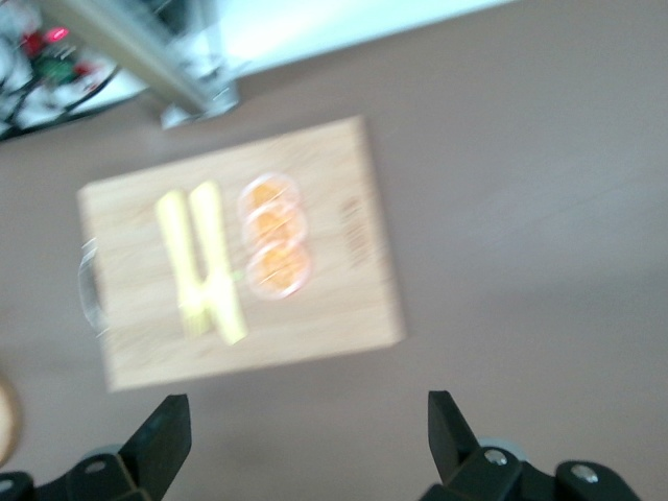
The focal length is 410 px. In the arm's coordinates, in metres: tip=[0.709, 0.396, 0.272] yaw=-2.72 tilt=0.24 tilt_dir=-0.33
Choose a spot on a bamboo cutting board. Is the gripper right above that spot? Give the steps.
Bamboo cutting board: pixel (344, 312)
Where the gripper would land: (368, 319)
Offset right in the picture ≈ -0.025 m
Offset up in the picture ≈ 0.008 m
Picture right, in the arm's axes = (cos(yaw), sin(yaw)) = (cos(-2.72), sin(-2.72)) = (-0.912, -0.409)
Picture up, in the arm's axes = (-sin(yaw), cos(yaw)) = (0.409, -0.912)
Move = offset right * picture right + offset up * picture up = -0.025 * (-0.912, -0.409) + 0.008 * (0.409, -0.912) = (0.026, 0.003) m
Target = tip + move = (0.709, 0.396) + (0.026, 0.003) = (0.735, 0.399) m
Distance to move = sqrt(0.026^2 + 0.003^2) = 0.026 m
Lined up (within 0.02 m)? 0.026 >= 0.02, so no
